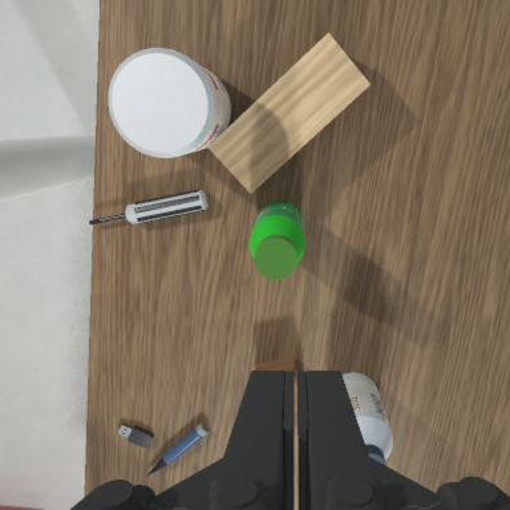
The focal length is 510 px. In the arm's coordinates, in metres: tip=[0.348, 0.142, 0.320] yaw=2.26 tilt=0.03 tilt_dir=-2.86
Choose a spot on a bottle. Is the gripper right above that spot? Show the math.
Bottle: at (276, 242)
Where the gripper would land: (290, 186)
Error right in the image ~ -0.010 m
Error up in the image ~ -0.023 m
Image right, in the arm's axes = (cos(yaw), sin(yaw)) = (cos(2.26), sin(2.26)) = (-0.636, 0.772)
Image up, in the arm's axes = (-sin(yaw), cos(yaw)) = (-0.772, -0.636)
Move = error right * image right + error up * image up = -0.010 * (-0.636, 0.772) + (-0.023) * (-0.772, -0.636) = (0.024, 0.007) m
Target = tip + move = (0.348, 0.142) + (0.024, 0.007) = (0.372, 0.149) m
Length of the move = sqrt(0.024**2 + 0.007**2) = 0.025 m
Lined up (within 0.02 m)? 0.025 >= 0.02, so no
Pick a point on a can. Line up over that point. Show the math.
Can: at (168, 104)
Where the gripper would land: (290, 186)
Error right in the image ~ -0.085 m
Error up in the image ~ 0.070 m
Image right, in the arm's axes = (cos(yaw), sin(yaw)) = (cos(2.26), sin(2.26)) = (-0.636, 0.772)
Image up, in the arm's axes = (-sin(yaw), cos(yaw)) = (-0.772, -0.636)
Move = error right * image right + error up * image up = -0.085 * (-0.636, 0.772) + 0.070 * (-0.772, -0.636) = (0.000, -0.110) m
Target = tip + move = (0.348, 0.142) + (0.000, -0.110) = (0.348, 0.032) m
Length of the move = sqrt(0.000**2 + (-0.110)**2) = 0.110 m
Lined up before the move (within 0.02 m)? 0.110 >= 0.02, so no
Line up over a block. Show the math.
Block: at (290, 113)
Where the gripper would land: (290, 186)
Error right in the image ~ 0.000 m
Error up in the image ~ 0.065 m
Image right, in the arm's axes = (cos(yaw), sin(yaw)) = (cos(2.26), sin(2.26)) = (-0.636, 0.772)
Image up, in the arm's axes = (-sin(yaw), cos(yaw)) = (-0.772, -0.636)
Move = error right * image right + error up * image up = 0.000 * (-0.636, 0.772) + 0.065 * (-0.772, -0.636) = (-0.050, -0.041) m
Target = tip + move = (0.348, 0.142) + (-0.050, -0.041) = (0.298, 0.101) m
Length of the move = sqrt((-0.050)**2 + (-0.041)**2) = 0.065 m
Lined up before the move (within 0.02 m)? 0.065 >= 0.02, so no
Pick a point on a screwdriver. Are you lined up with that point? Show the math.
Screwdriver: at (162, 207)
Where the gripper would land: (290, 186)
Error right in the image ~ -0.116 m
Error up in the image ~ -0.018 m
Image right, in the arm's axes = (cos(yaw), sin(yaw)) = (cos(2.26), sin(2.26)) = (-0.636, 0.772)
Image up, in the arm's axes = (-sin(yaw), cos(yaw)) = (-0.772, -0.636)
Move = error right * image right + error up * image up = -0.116 * (-0.636, 0.772) + (-0.018) * (-0.772, -0.636) = (0.088, -0.078) m
Target = tip + move = (0.348, 0.142) + (0.088, -0.078) = (0.436, 0.064) m
Length of the move = sqrt(0.088**2 + (-0.078)**2) = 0.118 m
Lined up (within 0.02 m)? 0.118 >= 0.02, so no
